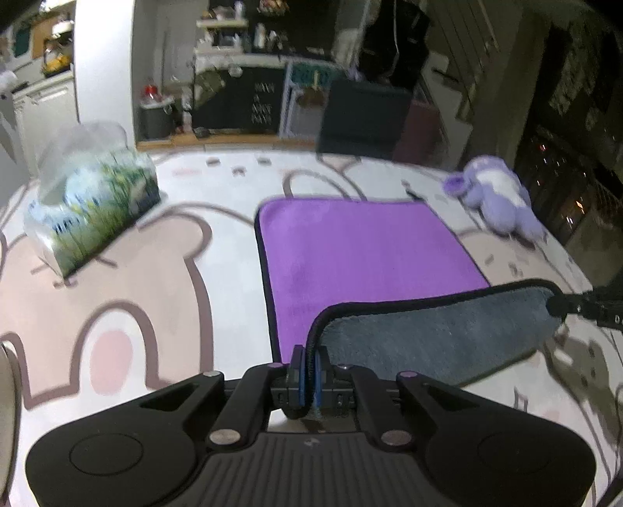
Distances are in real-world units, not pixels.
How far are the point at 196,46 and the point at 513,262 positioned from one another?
200.8 cm

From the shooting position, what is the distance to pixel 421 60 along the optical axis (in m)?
1.43

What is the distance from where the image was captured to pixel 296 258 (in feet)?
1.00

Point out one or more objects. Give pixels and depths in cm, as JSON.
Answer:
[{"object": "purple plush toy", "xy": [498, 195], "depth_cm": 43.5}, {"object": "tissue pack", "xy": [93, 203], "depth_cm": 23.5}, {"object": "purple towel", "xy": [358, 249], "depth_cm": 33.3}]

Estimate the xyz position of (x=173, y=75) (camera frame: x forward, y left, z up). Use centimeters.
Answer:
(160.5, 103.8, 159.3)

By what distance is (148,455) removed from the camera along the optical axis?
0.158ft

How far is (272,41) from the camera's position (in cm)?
135.8

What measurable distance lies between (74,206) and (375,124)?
1.14 metres

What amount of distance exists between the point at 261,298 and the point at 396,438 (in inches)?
8.67

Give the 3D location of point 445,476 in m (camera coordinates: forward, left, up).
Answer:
(0.043, -0.026, -0.038)

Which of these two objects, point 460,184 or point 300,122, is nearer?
point 460,184

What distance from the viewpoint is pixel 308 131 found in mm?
1826

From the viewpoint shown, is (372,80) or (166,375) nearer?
(166,375)

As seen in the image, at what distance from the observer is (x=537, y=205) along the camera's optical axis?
2153mm

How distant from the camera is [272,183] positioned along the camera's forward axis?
1.366 feet

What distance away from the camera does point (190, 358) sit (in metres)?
0.21

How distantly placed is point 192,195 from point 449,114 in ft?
7.53

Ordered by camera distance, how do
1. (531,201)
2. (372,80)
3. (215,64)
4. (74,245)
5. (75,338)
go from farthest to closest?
(531,201), (372,80), (215,64), (74,245), (75,338)
